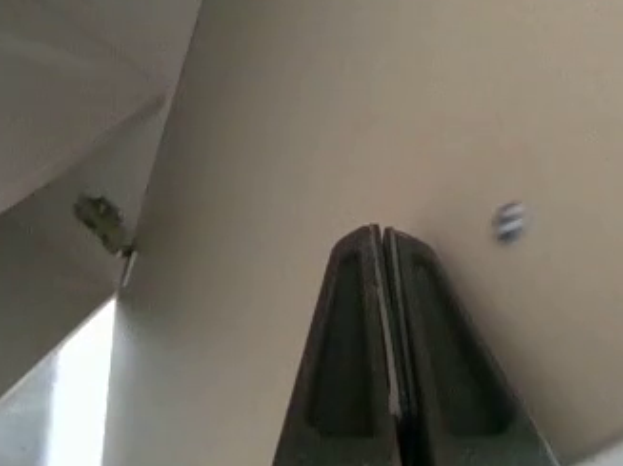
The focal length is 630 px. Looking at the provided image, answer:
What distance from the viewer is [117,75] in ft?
1.65

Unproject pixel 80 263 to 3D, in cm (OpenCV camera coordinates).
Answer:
(-26.1, 3.6, 71.2)

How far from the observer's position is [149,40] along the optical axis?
19.39 inches

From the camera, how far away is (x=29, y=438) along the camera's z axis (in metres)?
0.69

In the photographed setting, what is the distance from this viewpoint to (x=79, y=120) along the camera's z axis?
1.509ft

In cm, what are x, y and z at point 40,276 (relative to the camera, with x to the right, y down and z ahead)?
(-29.8, 4.9, 69.3)

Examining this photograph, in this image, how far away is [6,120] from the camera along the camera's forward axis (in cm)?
43.3

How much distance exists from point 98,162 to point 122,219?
0.216 ft

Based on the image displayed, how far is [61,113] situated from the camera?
45.7 centimetres

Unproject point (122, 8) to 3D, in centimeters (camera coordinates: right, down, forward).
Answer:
(-14.2, -17.0, 48.6)

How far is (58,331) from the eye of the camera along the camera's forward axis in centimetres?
66.4

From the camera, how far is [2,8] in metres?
0.49

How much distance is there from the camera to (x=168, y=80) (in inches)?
19.92
